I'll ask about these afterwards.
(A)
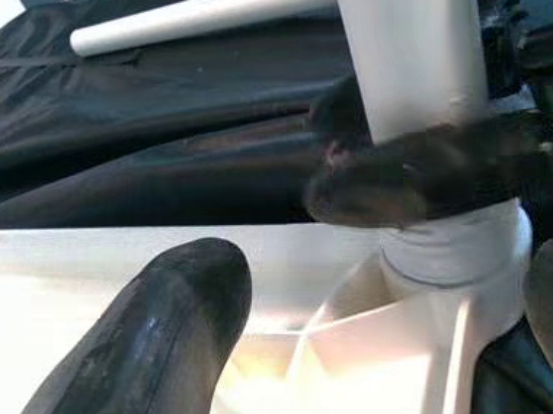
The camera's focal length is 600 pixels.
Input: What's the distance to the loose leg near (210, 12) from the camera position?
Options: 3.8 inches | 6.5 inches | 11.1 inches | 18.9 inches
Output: 18.9 inches
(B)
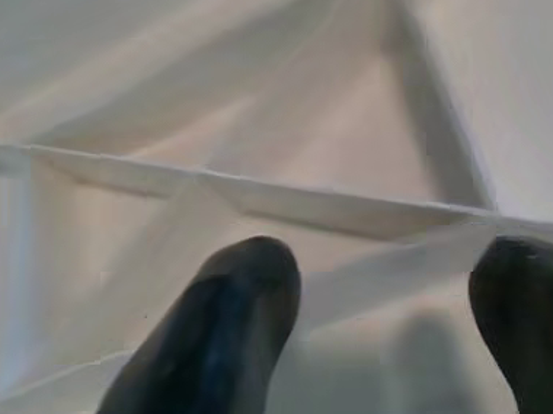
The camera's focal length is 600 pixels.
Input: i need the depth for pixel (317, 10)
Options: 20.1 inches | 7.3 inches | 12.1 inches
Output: 7.3 inches
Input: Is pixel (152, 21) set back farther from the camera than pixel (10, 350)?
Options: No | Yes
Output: Yes
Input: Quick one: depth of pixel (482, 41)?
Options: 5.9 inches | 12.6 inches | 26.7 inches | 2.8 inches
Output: 5.9 inches
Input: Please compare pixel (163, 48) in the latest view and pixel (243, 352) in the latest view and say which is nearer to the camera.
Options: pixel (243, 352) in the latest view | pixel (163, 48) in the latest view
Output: pixel (243, 352) in the latest view
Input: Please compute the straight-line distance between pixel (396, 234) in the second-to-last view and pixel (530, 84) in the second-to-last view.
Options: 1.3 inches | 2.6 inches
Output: 2.6 inches
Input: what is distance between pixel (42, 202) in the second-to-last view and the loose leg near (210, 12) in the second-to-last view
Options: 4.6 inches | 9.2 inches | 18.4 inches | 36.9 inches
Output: 9.2 inches
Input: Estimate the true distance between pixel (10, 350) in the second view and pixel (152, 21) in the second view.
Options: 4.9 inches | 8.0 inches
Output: 4.9 inches
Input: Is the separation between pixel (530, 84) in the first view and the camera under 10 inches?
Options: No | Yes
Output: Yes
